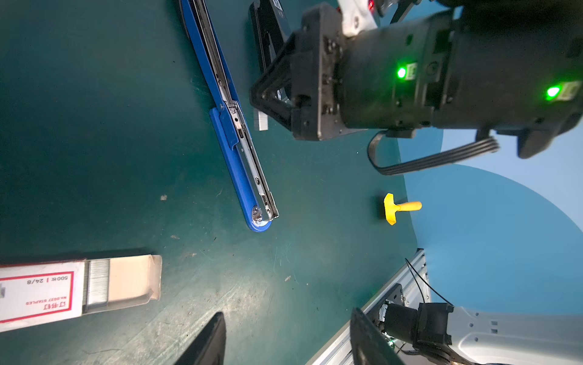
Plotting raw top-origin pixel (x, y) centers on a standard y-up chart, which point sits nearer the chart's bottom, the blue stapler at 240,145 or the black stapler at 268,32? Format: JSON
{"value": "the black stapler"}
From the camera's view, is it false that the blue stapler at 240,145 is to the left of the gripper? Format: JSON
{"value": "no"}
